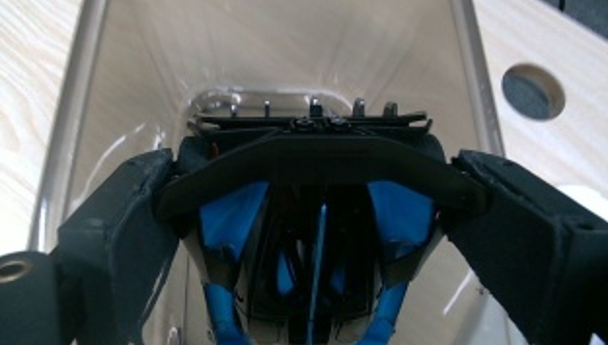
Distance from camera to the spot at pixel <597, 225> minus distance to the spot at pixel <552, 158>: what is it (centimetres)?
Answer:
Approximately -24 cm.
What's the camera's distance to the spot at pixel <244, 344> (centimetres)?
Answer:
The depth is 10 cm.
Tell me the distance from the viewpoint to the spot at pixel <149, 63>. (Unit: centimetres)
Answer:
I'd say 26 cm.
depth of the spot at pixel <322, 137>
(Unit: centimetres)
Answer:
I'd say 8 cm.
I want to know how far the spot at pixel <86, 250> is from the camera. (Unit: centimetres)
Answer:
Depth: 6 cm.
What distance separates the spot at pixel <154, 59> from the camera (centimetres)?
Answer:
It's 26 cm away.
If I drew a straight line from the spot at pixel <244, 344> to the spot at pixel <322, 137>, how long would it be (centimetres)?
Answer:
5 cm
